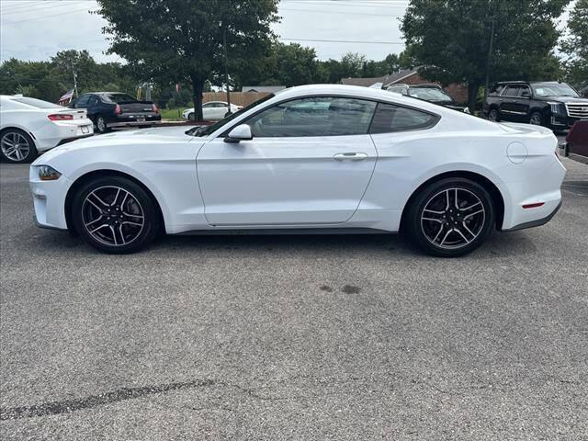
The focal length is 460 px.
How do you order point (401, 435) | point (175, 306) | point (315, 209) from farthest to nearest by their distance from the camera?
point (315, 209)
point (175, 306)
point (401, 435)

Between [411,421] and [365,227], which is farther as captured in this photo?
[365,227]

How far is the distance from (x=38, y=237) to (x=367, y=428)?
407 centimetres

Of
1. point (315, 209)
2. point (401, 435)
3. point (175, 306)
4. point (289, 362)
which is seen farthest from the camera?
point (315, 209)

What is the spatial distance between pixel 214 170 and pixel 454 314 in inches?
86.6

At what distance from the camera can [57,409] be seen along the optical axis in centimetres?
220

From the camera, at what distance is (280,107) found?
3.99 meters

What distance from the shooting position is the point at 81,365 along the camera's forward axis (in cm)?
255

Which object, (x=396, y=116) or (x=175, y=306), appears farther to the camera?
(x=396, y=116)

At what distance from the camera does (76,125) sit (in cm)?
991

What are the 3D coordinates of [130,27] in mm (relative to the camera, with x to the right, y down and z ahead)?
(-6787, -8049, 19250)

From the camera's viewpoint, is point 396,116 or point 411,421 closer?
point 411,421

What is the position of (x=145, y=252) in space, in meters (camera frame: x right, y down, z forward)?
(-1.36, 0.29, 4.24)

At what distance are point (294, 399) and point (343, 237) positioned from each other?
255 centimetres

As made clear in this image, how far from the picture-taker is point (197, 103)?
22.5m

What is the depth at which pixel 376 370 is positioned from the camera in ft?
8.14

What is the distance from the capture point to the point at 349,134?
3.98m

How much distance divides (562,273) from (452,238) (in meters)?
0.89

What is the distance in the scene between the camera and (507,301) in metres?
3.27

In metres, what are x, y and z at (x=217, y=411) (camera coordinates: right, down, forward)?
(-0.36, 0.90, 2.18)

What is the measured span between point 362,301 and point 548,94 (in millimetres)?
14795

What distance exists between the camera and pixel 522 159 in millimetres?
3938

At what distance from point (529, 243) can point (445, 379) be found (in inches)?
104
